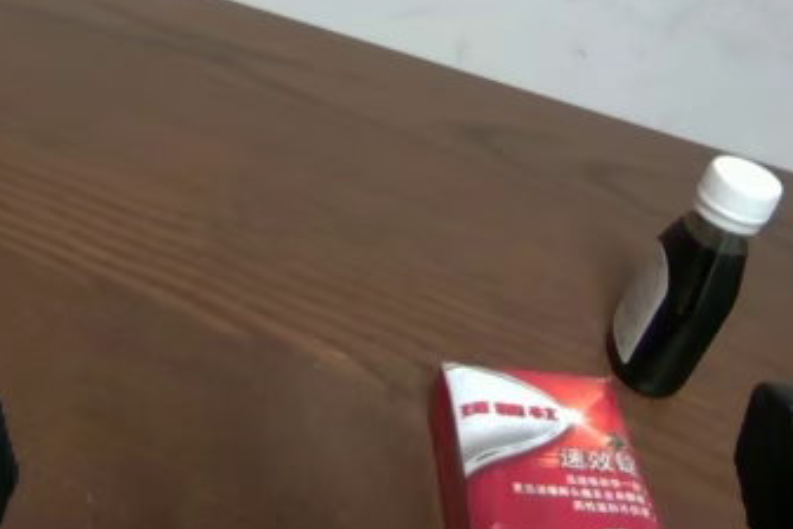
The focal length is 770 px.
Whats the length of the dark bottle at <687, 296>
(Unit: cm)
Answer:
11.6 centimetres
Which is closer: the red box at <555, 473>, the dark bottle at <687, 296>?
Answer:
The red box
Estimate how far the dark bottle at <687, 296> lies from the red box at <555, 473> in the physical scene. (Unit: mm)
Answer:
112 millimetres
